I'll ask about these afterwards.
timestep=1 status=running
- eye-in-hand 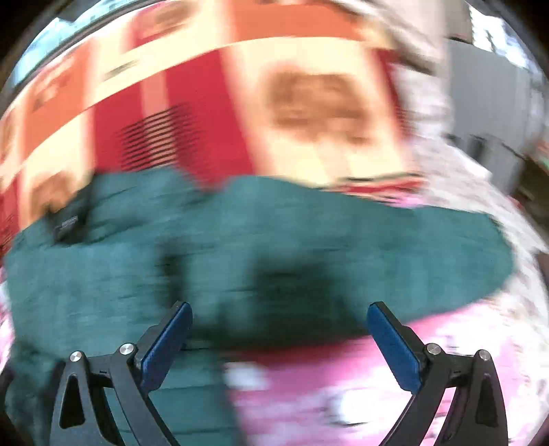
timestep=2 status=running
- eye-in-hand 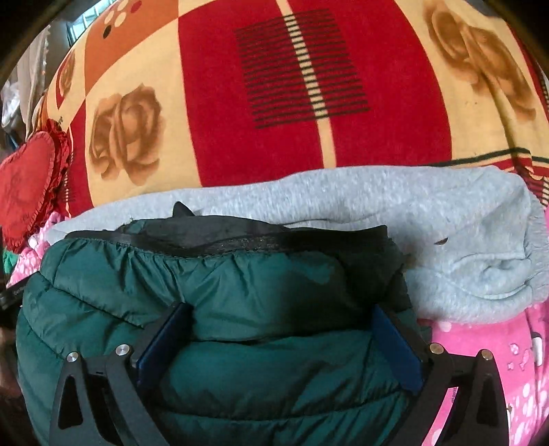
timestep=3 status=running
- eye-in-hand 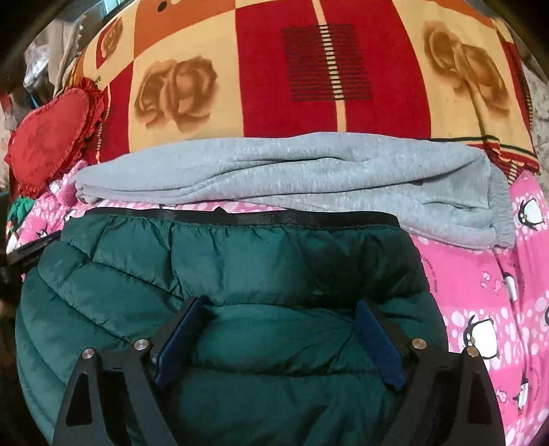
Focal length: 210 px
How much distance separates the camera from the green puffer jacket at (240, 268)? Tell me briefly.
12.5 centimetres.

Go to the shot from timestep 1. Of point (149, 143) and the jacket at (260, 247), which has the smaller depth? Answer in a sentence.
The jacket at (260, 247) is closest.

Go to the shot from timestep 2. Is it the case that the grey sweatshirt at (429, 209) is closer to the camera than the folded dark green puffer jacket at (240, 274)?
no

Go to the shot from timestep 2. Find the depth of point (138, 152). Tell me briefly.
21.9 centimetres.

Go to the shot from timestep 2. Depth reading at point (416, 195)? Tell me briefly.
13.5 centimetres or so.

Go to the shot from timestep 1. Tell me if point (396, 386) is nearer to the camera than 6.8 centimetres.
no

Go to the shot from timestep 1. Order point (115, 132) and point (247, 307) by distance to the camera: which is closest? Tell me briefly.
Closer: point (247, 307)

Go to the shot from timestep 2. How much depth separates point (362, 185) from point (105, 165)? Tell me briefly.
By about 8.4 centimetres.

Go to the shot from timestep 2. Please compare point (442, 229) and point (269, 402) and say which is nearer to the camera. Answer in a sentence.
Point (269, 402) is closer.

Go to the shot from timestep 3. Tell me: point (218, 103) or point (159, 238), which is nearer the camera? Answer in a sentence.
That would be point (159, 238).

